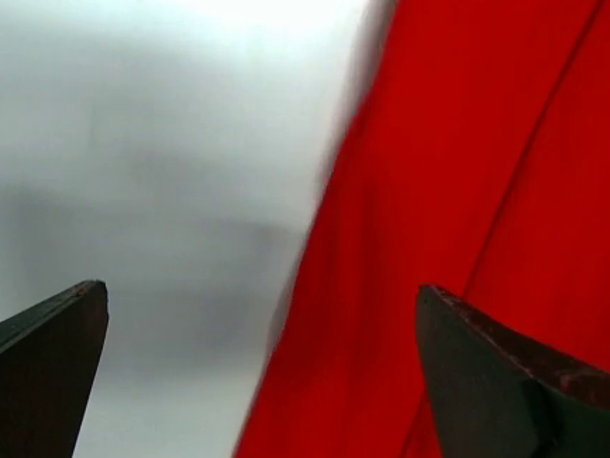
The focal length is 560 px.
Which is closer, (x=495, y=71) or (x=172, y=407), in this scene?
(x=495, y=71)

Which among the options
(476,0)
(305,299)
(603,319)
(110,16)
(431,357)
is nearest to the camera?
(431,357)

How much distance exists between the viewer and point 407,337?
0.238 metres

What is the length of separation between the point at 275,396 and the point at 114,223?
4.07 inches

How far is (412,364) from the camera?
0.801ft

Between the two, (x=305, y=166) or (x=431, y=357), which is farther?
(x=305, y=166)

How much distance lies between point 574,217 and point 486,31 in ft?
0.306

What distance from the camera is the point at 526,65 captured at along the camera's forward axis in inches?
8.17

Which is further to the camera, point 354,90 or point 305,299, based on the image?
point 305,299

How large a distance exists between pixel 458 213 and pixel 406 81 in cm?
5.8

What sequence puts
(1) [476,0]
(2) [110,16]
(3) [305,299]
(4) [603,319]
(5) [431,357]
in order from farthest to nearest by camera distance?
1. (4) [603,319]
2. (3) [305,299]
3. (1) [476,0]
4. (2) [110,16]
5. (5) [431,357]

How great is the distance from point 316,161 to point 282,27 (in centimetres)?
4.9

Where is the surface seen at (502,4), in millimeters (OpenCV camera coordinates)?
(69, -79, 197)

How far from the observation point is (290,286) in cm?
22.4

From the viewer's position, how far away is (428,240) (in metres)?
0.223

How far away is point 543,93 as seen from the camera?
0.702ft

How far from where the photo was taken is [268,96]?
7.61 inches

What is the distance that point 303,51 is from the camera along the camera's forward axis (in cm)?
19.1

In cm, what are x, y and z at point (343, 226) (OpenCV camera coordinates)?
(1.5, -0.1, 21.5)

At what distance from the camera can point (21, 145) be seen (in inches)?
7.00

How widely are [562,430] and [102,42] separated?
16.4 centimetres

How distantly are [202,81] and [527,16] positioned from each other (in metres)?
0.118

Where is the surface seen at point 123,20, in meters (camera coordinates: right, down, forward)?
(-0.058, -0.066, 0.172)
